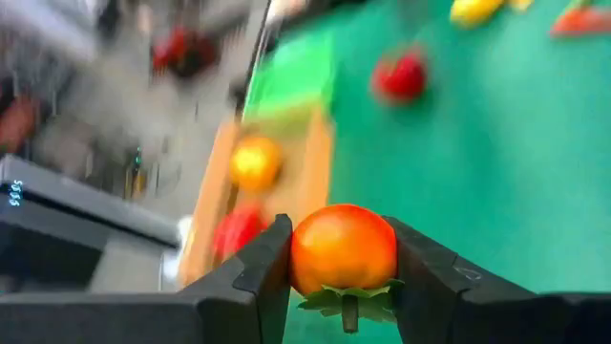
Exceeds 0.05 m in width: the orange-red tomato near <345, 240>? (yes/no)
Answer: no
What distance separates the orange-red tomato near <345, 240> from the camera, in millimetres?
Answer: ~81 mm
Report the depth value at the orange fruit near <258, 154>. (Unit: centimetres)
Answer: ~44.0 cm
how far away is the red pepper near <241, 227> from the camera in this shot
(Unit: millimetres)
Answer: ~384 mm
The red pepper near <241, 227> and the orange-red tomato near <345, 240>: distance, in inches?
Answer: ~12.6 in
